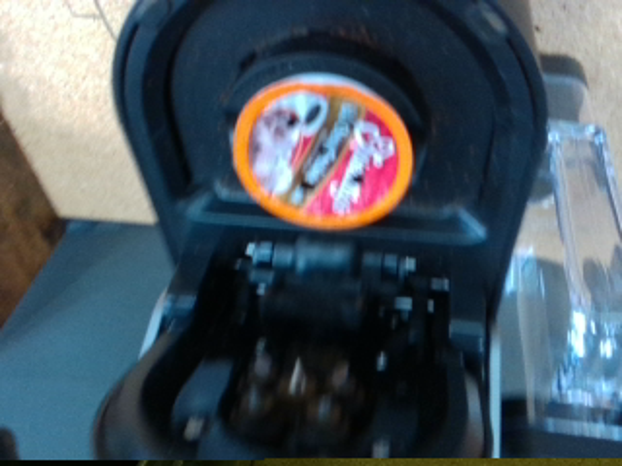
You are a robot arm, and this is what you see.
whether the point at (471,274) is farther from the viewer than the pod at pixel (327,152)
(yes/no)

yes

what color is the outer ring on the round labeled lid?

Orange

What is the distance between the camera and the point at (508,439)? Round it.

23 cm

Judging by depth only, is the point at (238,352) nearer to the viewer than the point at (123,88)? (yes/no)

no

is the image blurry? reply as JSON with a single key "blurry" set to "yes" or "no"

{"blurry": "yes"}

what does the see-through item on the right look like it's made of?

Clear plastic or glass

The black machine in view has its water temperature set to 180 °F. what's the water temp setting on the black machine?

The black machine's water temperature is set to 180 °F.

